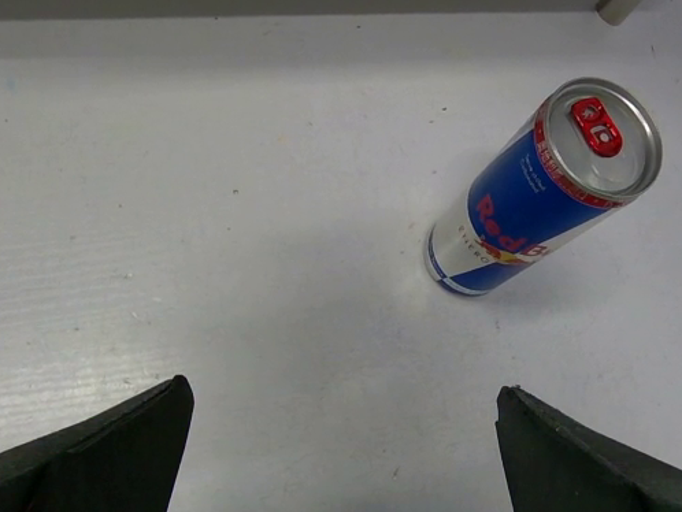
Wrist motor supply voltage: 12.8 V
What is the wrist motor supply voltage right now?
12.8 V
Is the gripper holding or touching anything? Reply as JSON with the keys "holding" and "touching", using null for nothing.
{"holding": null, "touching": null}
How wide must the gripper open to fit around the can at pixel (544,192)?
Probably around 0.047 m.
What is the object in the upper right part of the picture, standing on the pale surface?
A drink can
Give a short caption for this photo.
Energy drink on a scuffed white surface, seen from a gripper
